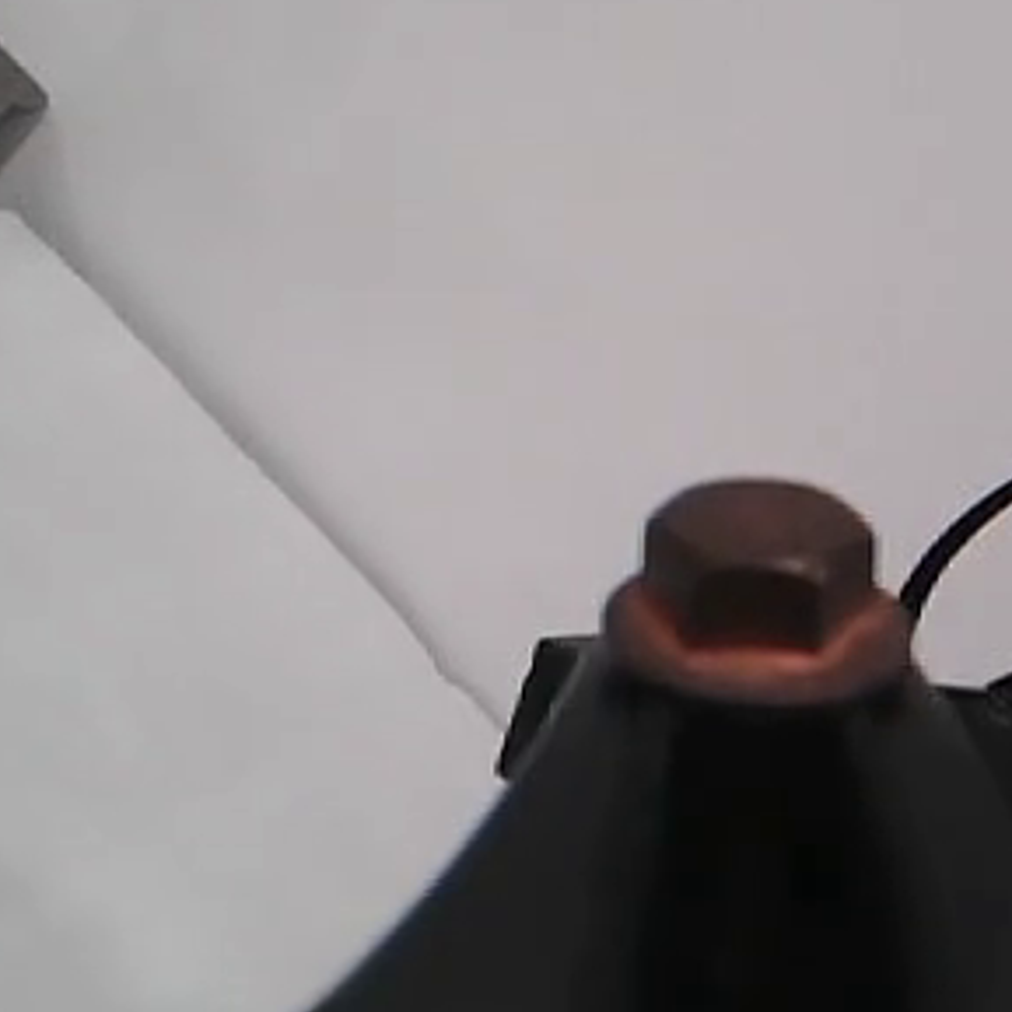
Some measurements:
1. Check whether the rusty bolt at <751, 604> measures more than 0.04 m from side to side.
No.
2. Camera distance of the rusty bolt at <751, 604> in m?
~0.108 m.
